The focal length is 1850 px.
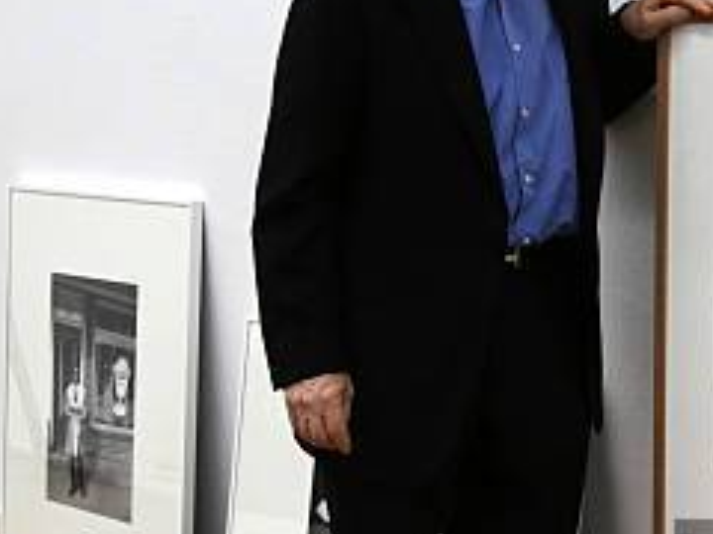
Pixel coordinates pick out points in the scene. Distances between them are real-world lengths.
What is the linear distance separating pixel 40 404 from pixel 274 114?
1.94 metres

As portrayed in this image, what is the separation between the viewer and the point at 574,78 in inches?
111

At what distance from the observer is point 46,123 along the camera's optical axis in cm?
451

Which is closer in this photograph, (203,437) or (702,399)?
(702,399)

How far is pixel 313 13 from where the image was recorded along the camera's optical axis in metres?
2.68

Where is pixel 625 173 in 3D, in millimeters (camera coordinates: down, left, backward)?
(-161, -461, -3160)

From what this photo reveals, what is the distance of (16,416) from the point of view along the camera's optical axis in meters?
4.51

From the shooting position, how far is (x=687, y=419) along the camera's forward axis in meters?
2.92

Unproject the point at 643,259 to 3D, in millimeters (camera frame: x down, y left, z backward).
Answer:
(-14, -495, -3169)

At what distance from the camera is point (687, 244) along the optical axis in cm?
290

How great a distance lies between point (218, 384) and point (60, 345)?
48cm

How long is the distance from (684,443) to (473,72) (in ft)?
2.31

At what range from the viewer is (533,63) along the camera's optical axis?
2777mm

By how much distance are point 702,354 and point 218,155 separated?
1.47 metres

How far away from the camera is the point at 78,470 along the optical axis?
4.32 m

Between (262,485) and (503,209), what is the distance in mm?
1348

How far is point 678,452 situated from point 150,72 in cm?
175

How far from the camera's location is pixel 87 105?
172 inches

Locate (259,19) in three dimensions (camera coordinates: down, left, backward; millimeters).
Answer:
(-512, 197, -3900)
